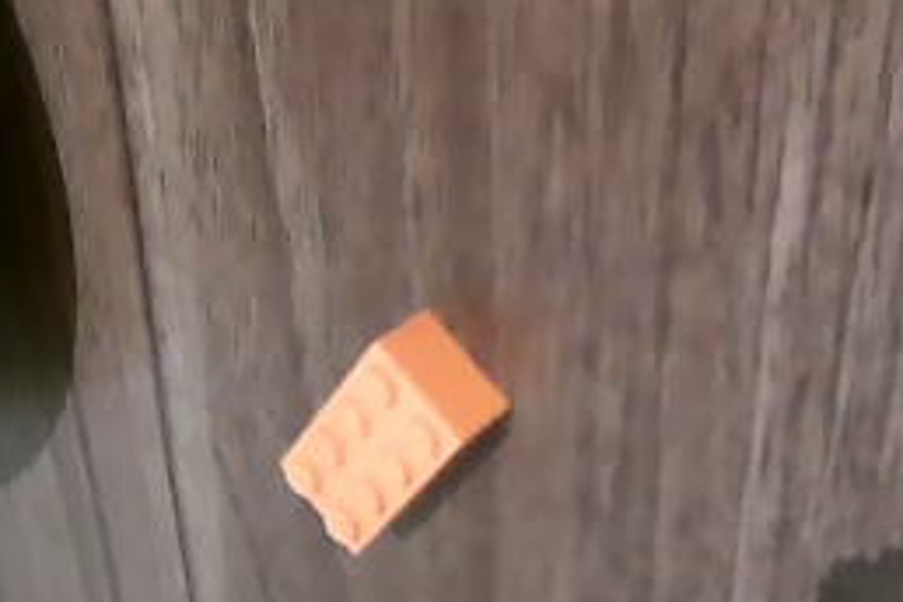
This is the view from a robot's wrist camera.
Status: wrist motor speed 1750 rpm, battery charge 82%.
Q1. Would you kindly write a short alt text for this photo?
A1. An orange studded toy brick lies on a brownish-grey wood-grain surface.

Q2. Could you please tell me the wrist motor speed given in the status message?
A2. The wrist motor speed is 1750 rpm.

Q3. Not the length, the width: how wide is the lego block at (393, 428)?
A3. I'd put it at 0.02 meters.

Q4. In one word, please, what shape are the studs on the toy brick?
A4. Round

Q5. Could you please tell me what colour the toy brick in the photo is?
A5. Light orange

